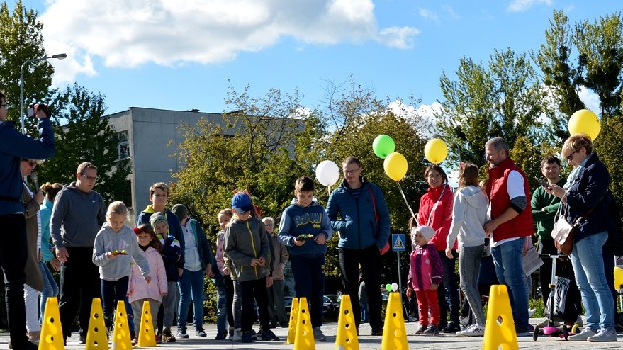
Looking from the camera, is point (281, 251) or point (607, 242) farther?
point (281, 251)

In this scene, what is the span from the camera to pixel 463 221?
1322cm

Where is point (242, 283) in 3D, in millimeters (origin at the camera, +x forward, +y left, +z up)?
(14886, 885, -1392)

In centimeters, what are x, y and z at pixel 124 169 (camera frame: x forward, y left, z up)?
(6055, 982, 29)

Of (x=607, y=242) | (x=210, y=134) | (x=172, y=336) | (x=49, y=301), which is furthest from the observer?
(x=210, y=134)

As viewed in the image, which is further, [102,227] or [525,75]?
[525,75]

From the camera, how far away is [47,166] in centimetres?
4814

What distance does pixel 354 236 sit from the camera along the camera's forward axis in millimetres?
13335

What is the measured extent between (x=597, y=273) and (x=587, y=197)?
0.73 metres

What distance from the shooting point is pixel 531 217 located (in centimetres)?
1249

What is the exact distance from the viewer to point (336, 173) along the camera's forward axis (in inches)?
850

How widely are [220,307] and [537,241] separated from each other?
15.9ft

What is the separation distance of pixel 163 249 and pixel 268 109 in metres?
39.6

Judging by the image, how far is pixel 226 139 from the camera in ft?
179

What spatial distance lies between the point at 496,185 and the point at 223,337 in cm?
578

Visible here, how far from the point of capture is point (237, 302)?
15.5 m

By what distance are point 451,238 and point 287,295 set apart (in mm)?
28607

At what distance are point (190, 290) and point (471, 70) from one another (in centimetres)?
5076

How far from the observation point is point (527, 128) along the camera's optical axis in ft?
216

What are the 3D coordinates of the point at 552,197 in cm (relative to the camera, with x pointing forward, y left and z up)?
(1412, -287, -27)

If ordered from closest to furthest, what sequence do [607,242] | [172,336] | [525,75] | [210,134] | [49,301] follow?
[49,301] → [607,242] → [172,336] → [210,134] → [525,75]

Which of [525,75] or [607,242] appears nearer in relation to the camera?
[607,242]

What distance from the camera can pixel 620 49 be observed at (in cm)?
6530
